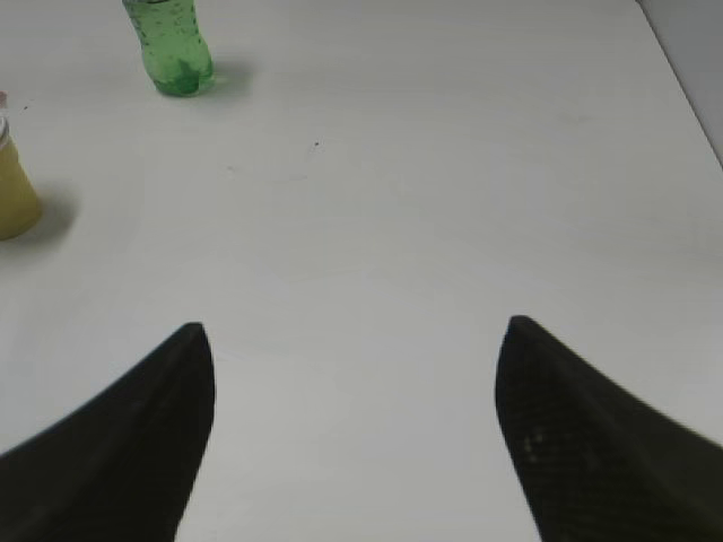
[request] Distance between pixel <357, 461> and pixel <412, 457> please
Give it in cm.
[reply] 3.1
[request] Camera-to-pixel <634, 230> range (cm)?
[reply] 41.0
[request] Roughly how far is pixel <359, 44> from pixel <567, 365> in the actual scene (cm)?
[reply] 51.0
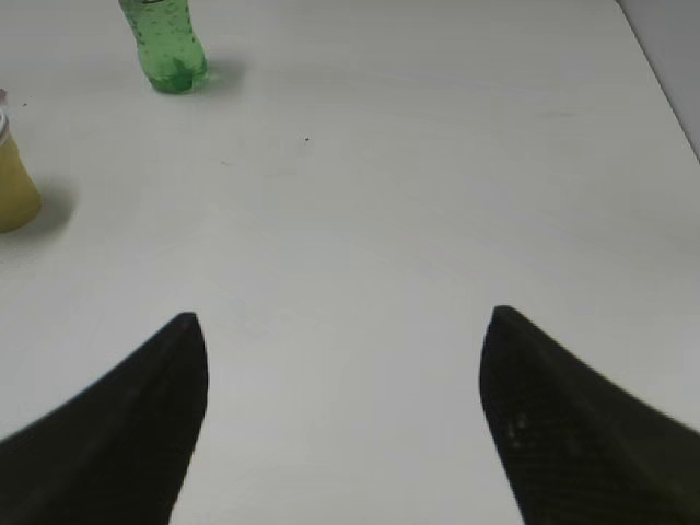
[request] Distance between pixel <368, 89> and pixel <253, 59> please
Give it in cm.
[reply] 12.4
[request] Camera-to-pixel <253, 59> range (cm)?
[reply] 54.0
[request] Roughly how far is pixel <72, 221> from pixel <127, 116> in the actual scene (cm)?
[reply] 12.3
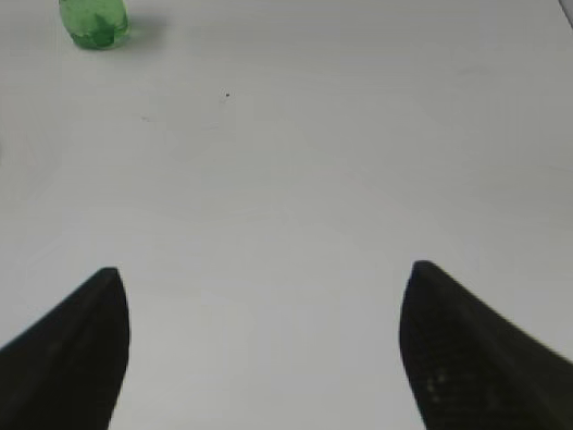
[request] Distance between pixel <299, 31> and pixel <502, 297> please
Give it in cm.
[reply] 31.1
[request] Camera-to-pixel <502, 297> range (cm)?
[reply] 35.8
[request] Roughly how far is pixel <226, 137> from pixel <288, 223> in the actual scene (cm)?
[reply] 9.9
